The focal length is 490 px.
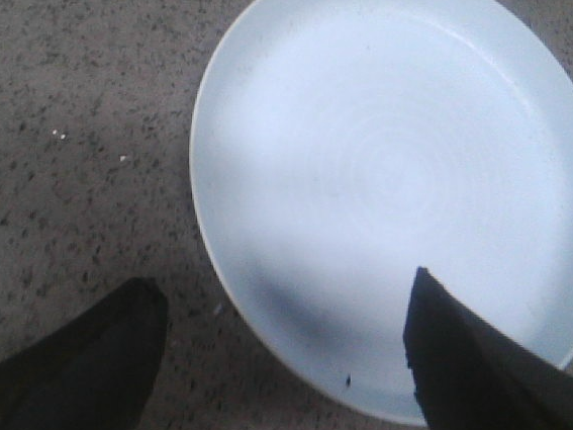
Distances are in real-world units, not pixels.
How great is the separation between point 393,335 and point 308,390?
0.134 feet

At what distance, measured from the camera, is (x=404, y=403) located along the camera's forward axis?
0.185m

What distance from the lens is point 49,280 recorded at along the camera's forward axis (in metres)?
0.175

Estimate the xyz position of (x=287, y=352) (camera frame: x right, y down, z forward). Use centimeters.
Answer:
(0.0, 4.8, 17.4)

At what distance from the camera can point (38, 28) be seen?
0.196 meters

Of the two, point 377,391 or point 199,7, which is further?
point 199,7

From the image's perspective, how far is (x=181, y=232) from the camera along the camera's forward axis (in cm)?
19.2

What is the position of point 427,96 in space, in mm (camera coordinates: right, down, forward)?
(67, -56, 234)

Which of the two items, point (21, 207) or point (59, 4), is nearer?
point (21, 207)

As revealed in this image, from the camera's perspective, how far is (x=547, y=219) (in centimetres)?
23.2

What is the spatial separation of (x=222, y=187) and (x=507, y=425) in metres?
0.133

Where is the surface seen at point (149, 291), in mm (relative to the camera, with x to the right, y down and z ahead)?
(-29, 16, 107)

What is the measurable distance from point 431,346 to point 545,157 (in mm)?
171

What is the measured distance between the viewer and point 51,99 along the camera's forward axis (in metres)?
0.190

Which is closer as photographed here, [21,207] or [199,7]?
[21,207]

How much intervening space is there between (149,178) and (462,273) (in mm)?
139

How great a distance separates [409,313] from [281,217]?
0.095 m

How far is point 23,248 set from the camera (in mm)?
175

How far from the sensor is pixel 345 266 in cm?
20.5

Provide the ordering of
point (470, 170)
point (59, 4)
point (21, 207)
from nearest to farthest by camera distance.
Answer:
point (21, 207)
point (59, 4)
point (470, 170)

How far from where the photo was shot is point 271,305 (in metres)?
0.184

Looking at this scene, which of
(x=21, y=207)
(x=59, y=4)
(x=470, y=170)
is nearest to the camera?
(x=21, y=207)

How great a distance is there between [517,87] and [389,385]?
152 mm
